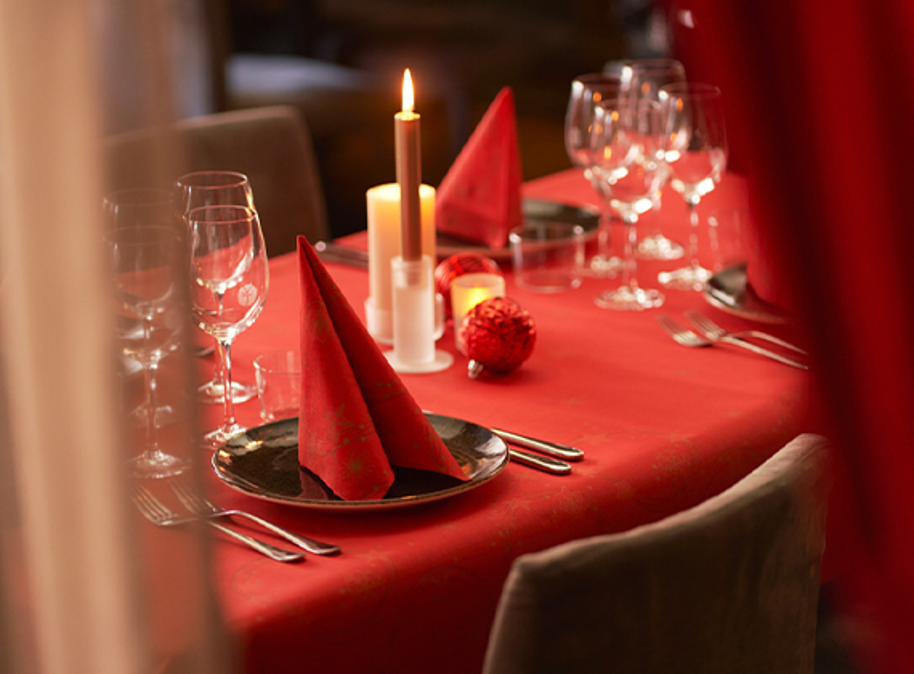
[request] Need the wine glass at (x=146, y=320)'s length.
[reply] Approximately 20 centimeters.
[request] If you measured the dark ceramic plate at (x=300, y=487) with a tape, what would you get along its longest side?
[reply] Approximately 30 centimeters.
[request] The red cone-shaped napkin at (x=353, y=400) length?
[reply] Approximately 27 centimeters.
